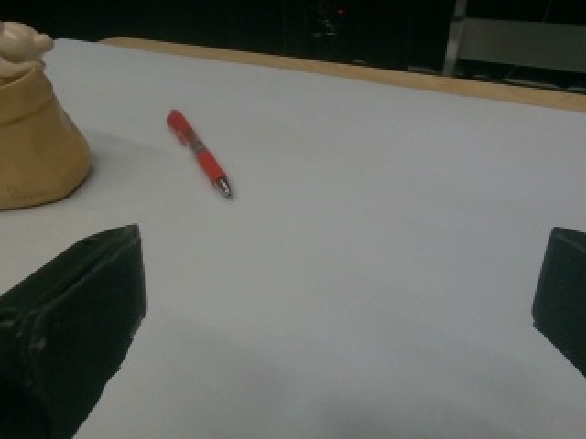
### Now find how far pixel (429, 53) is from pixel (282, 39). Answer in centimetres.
Approx. 66.4 centimetres.

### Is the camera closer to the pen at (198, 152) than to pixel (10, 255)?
No.

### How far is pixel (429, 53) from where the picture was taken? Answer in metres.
Approx. 1.726 metres.

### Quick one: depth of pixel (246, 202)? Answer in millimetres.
Approx. 260 millimetres.

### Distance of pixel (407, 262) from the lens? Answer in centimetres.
Approx. 21.0 centimetres.

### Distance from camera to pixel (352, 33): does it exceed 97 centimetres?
Yes.

